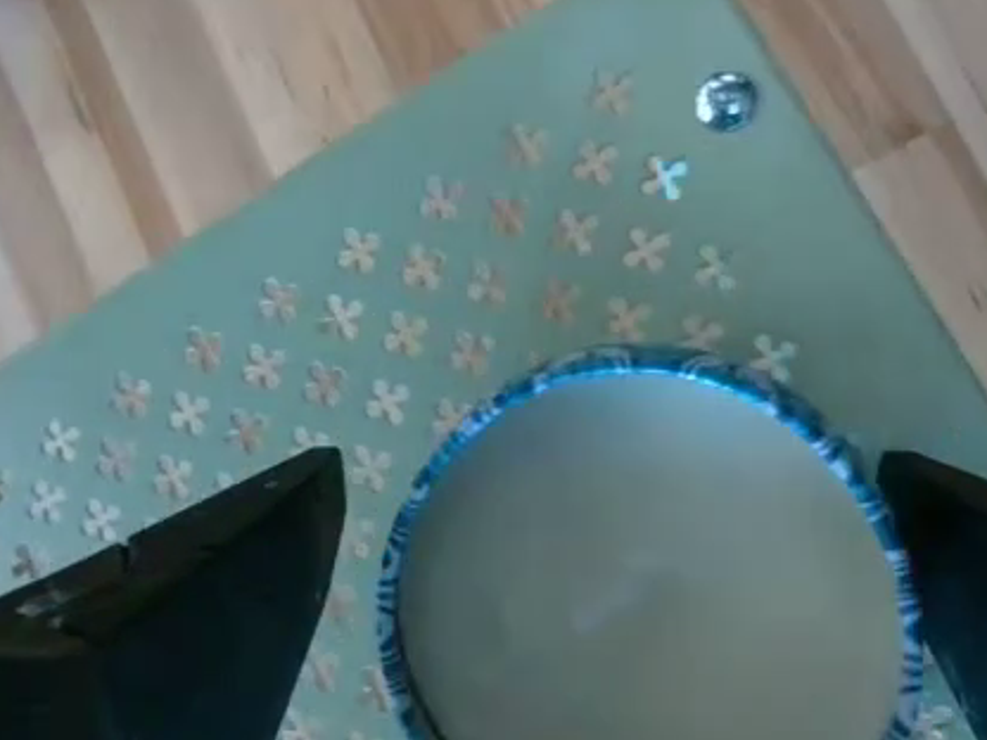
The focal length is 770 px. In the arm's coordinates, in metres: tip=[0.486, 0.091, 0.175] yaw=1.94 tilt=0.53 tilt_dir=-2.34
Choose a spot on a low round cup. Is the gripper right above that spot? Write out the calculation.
Low round cup: pixel (641, 563)
Going straight down, the gripper lands at: (619, 501)
Offset right in the image ≈ 0.003 m
Offset up in the image ≈ -0.009 m
Image right, in the arm's axes = (cos(yaw), sin(yaw)) = (cos(1.94), sin(1.94)) = (-0.361, 0.933)
Image up, in the arm's axes = (-sin(yaw), cos(yaw)) = (-0.933, -0.361)
Move = offset right * image right + offset up * image up = 0.003 * (-0.361, 0.933) + (-0.009) * (-0.933, -0.361) = (0.007, 0.006) m
Goal = tip + move = (0.486, 0.091) + (0.007, 0.006) = (0.493, 0.097) m
Length of the move = sqrt(0.007^2 + 0.006^2) = 0.009 m
Lined up (within 0.02 m)? 0.009 < 0.02, so yes
